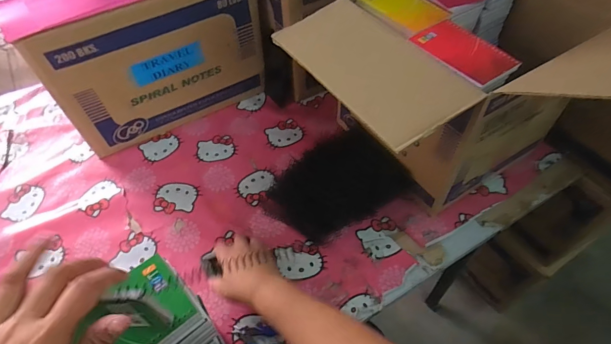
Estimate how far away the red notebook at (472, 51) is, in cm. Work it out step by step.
Edge pixels: (429, 27), (506, 78)
True span ≈ 12.8 cm
Span in pixels = √((506 − 429)² + (78 − 27)²) = 92 px
Focal length ≈ 370 px
Depth = focal length × true span ÷ span in pixels = 370 × 12.8 ÷ 92 = 51.5 cm
